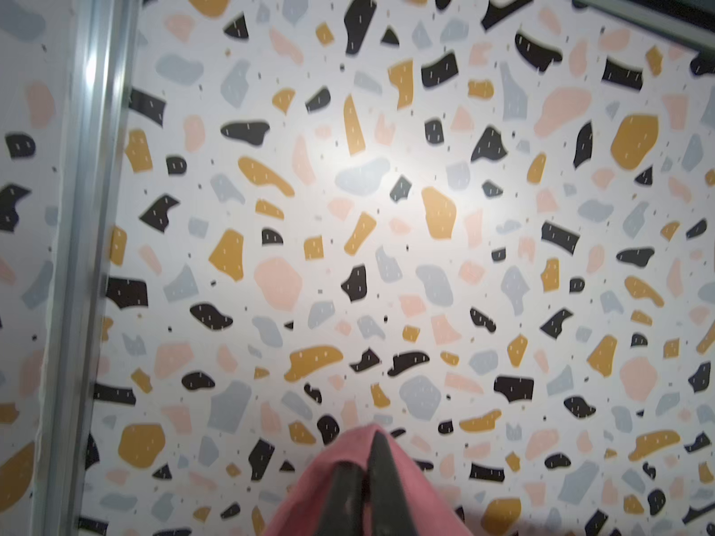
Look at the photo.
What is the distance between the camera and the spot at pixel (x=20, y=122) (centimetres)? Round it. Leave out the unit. 28
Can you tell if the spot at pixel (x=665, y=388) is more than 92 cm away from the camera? no
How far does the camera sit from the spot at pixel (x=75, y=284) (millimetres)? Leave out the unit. 329
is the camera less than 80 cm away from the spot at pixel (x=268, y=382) yes
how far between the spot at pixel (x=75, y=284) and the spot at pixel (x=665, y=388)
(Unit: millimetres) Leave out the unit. 742
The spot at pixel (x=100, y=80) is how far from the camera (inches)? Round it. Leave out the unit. 12
